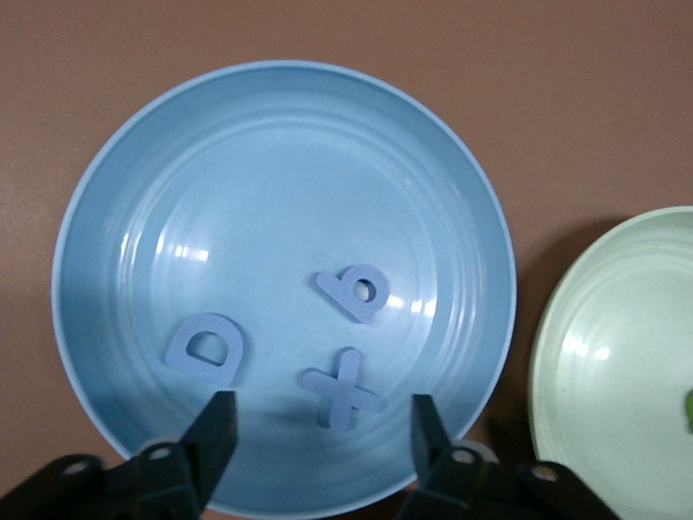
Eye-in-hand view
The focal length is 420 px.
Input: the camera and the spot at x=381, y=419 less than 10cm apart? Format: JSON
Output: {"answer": false}
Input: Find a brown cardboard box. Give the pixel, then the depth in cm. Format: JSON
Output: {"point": null, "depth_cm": null}
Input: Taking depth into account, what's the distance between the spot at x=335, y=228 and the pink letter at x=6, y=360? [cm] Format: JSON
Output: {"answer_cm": null}
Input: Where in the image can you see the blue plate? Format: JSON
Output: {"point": [119, 207]}
